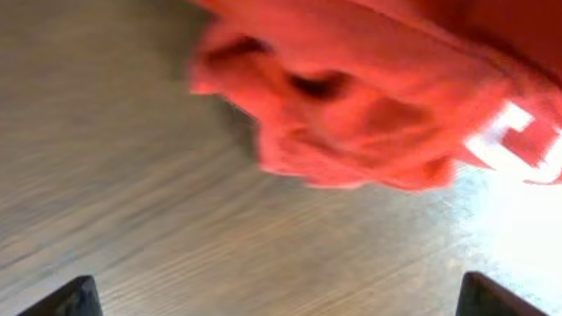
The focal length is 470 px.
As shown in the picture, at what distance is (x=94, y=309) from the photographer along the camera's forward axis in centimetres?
9.5

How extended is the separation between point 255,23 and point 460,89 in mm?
56

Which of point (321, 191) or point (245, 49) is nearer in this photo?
point (245, 49)

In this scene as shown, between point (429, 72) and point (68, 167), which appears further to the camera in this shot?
point (68, 167)

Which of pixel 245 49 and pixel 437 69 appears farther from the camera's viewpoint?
pixel 245 49

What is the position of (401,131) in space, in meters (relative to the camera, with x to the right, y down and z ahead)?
(0.035, -0.008, 0.136)

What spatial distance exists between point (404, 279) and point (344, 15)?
0.149 meters

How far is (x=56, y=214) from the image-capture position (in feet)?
0.603

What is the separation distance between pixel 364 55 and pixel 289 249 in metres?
0.112

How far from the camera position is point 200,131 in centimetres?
18.4

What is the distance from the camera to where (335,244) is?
21.0cm

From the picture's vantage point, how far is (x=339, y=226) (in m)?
0.208

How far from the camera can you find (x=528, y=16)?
0.107 metres

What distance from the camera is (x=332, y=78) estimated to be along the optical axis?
0.137 metres

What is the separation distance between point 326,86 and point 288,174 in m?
0.059

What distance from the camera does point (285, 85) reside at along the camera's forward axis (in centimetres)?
15.5

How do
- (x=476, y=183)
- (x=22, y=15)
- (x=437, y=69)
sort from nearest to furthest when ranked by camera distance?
(x=437, y=69), (x=22, y=15), (x=476, y=183)

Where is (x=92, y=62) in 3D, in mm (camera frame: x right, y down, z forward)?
(-69, -35, 169)

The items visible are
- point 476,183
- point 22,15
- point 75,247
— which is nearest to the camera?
point 22,15

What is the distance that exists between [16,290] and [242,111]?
4.58 inches

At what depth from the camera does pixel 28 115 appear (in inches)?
6.72

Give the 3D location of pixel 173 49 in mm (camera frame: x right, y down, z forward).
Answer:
(-40, -41, 173)

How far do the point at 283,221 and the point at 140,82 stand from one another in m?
0.083
